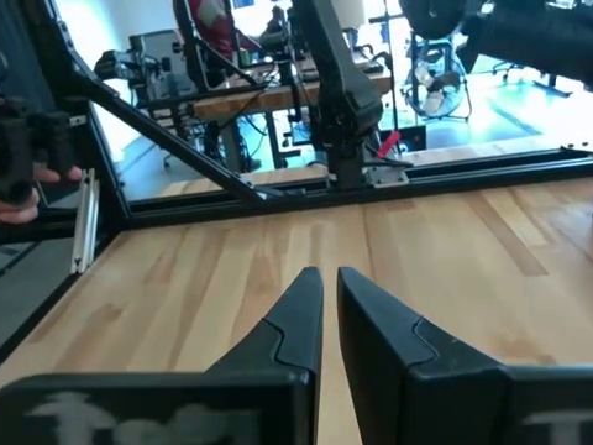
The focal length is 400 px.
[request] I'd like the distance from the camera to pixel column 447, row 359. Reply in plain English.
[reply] About 6.1 centimetres from the camera.
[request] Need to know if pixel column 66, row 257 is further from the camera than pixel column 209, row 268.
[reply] Yes
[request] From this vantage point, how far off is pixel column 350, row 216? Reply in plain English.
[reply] I'd say 56.0 centimetres.
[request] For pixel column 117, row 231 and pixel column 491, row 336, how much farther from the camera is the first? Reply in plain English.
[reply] Pixel column 117, row 231 is farther by 29.5 centimetres.
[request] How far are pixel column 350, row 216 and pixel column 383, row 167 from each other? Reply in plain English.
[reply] 11.2 centimetres or so.
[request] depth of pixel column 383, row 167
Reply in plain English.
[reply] I'd estimate 61.7 centimetres.
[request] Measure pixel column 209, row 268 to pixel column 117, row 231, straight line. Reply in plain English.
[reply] About 21.9 centimetres, straight-line.
